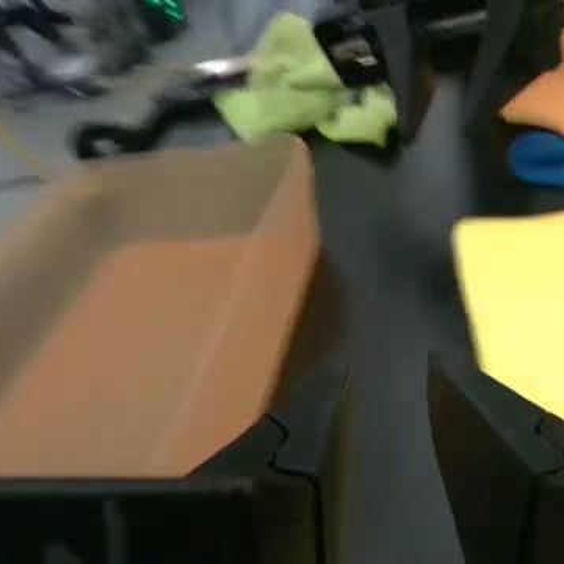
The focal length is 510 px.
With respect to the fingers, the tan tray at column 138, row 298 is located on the left.
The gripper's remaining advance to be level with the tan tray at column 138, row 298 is 8.6in.
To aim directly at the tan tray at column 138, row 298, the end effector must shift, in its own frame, down.
